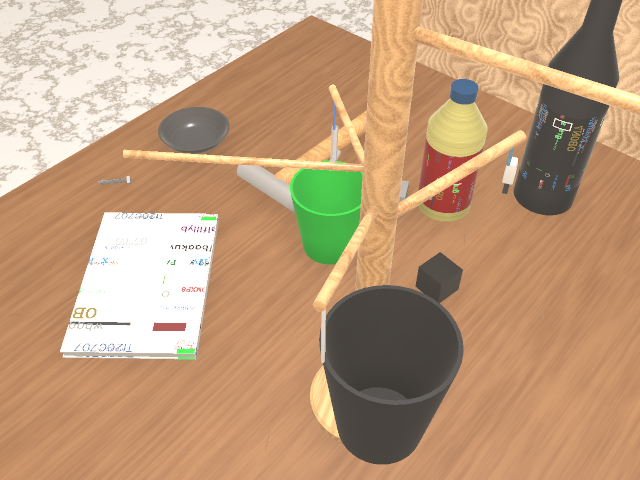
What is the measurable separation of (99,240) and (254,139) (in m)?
0.267

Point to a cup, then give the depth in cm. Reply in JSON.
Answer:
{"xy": [326, 199], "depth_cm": 83.0}

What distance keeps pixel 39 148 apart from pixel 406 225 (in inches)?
76.53

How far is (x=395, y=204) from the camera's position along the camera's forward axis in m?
0.482

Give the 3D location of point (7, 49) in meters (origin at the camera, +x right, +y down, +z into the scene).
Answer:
(-1.295, -0.789, 2.875)

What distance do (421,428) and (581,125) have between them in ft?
1.502

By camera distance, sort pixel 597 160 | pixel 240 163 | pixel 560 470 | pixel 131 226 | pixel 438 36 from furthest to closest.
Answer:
pixel 597 160 → pixel 131 226 → pixel 560 470 → pixel 240 163 → pixel 438 36

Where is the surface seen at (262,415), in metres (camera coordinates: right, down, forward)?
(-0.057, 0.173, 0.682)

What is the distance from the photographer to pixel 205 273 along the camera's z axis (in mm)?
792

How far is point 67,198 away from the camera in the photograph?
89.2 cm

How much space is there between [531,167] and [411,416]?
499 mm

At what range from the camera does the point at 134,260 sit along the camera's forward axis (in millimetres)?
805

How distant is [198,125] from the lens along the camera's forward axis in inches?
38.85

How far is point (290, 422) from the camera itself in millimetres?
677

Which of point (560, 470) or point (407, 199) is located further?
point (560, 470)

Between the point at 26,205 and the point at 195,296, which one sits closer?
the point at 195,296

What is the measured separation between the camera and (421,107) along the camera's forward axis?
102.8cm

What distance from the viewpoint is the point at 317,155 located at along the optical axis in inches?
36.07
